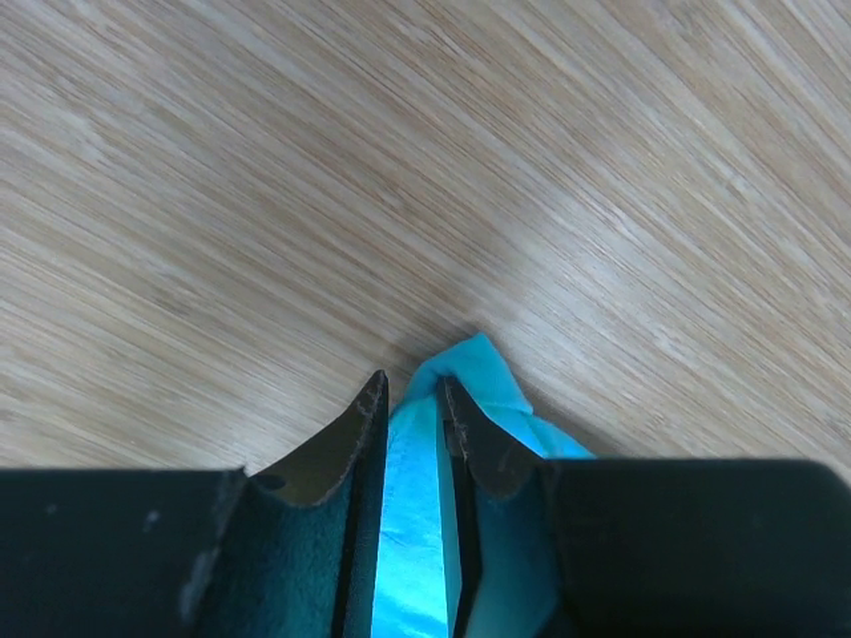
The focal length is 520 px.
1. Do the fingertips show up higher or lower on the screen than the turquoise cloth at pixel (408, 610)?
Higher.
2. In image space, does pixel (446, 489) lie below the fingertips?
Yes.
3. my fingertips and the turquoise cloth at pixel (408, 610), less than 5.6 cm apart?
No.
